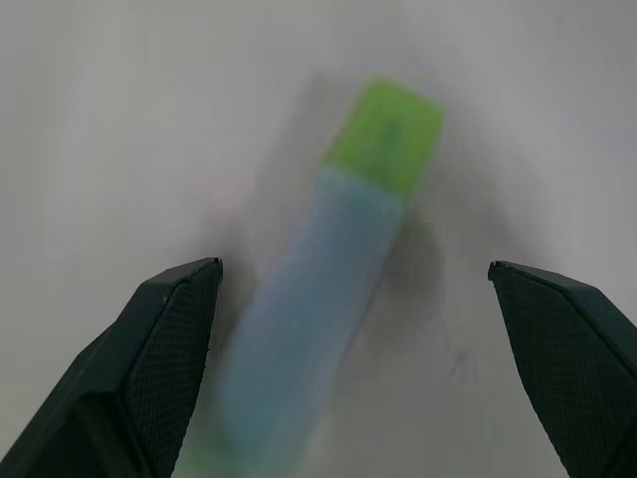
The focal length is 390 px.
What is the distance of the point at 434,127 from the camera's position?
0.108m

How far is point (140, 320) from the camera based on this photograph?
0.065 meters

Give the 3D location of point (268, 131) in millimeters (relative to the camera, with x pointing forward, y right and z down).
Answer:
(106, -12, -29)

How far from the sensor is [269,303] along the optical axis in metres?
0.094

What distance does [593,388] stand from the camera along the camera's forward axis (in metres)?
0.064

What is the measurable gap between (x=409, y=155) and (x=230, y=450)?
8.2 cm

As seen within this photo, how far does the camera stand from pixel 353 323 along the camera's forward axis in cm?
9.4

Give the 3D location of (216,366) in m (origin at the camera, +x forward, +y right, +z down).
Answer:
(0.088, -0.022, 0.029)

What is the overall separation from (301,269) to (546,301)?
0.053m

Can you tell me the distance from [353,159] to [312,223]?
20 mm

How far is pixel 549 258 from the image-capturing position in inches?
4.30

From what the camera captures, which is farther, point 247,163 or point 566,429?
point 247,163

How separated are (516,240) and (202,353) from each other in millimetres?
87

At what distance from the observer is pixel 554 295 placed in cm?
7.4

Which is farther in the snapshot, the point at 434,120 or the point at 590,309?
the point at 434,120

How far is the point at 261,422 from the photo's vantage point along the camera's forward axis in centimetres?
8.3

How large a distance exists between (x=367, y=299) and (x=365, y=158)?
3.6 cm

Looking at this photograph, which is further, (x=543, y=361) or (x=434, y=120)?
(x=434, y=120)

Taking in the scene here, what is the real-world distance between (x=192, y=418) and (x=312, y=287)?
1.51 inches

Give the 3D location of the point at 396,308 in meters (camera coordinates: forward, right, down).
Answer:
(0.098, 0.021, 0.017)

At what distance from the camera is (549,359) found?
0.075 metres
